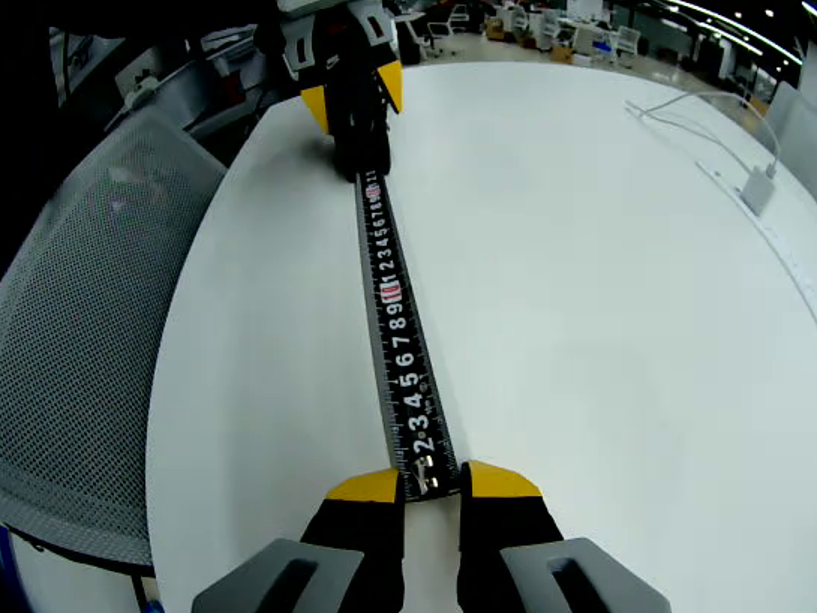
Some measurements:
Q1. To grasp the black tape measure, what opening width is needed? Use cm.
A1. 2.4

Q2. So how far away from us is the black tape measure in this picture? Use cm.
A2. 12.2

